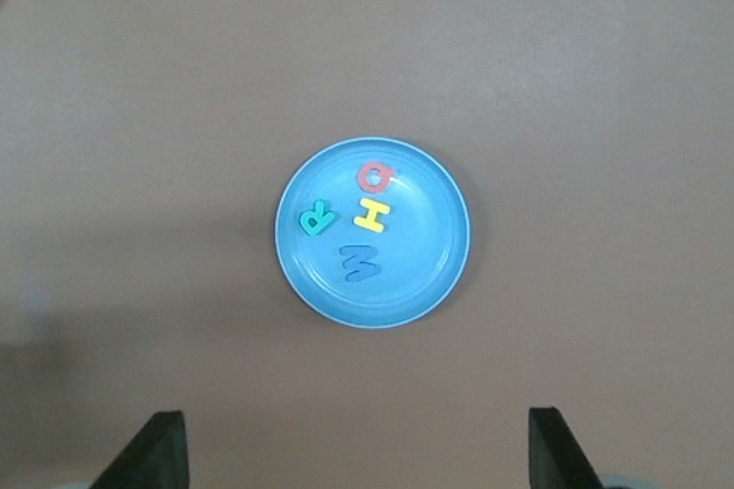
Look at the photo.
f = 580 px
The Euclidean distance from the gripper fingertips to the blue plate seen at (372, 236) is 0.446 m.
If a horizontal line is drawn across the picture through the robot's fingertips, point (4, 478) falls below it.
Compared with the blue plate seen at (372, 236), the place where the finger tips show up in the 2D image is lower.
